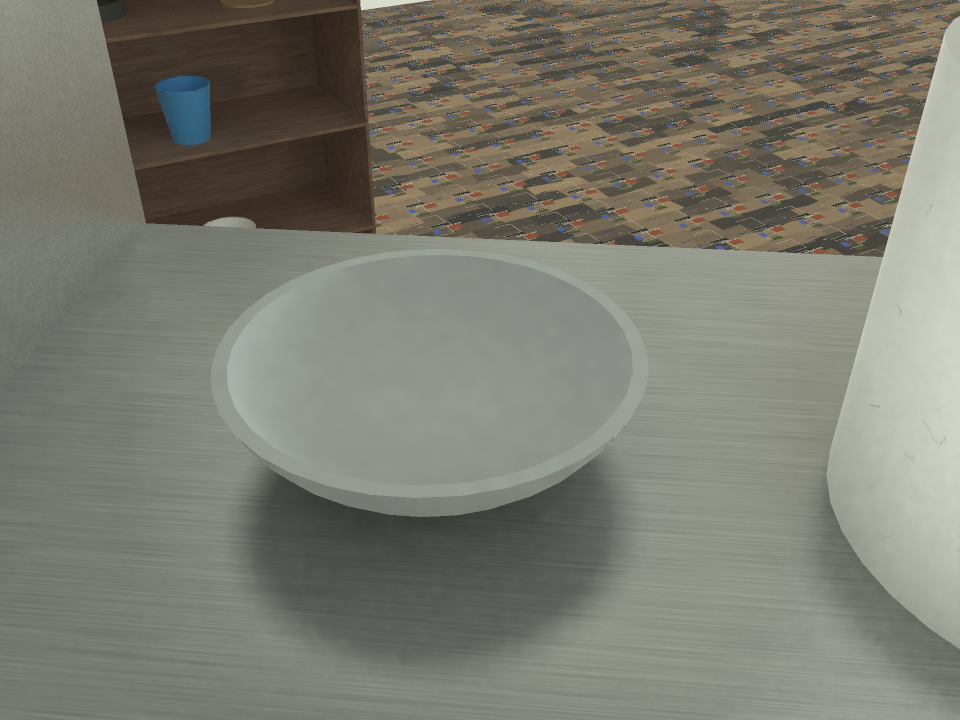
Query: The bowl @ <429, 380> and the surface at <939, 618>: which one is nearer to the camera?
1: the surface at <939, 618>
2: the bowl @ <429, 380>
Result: 1: the surface at <939, 618>
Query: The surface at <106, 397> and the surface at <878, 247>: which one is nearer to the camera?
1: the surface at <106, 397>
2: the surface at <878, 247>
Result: 1: the surface at <106, 397>
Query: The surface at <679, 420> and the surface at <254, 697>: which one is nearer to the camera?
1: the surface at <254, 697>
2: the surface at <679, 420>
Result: 1: the surface at <254, 697>
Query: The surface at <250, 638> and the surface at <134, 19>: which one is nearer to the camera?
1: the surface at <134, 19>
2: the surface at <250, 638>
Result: 2: the surface at <250, 638>
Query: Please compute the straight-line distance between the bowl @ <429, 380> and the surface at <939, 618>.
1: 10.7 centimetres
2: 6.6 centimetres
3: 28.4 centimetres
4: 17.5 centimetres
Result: 1: 10.7 centimetres
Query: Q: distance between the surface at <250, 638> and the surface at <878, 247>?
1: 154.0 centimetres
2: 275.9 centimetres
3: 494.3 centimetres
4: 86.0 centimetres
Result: 2: 275.9 centimetres
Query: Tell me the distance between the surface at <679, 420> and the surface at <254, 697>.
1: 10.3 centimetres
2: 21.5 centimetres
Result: 1: 10.3 centimetres
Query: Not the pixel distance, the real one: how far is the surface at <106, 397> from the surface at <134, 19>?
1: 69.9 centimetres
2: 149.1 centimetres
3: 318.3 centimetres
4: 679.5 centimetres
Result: 2: 149.1 centimetres
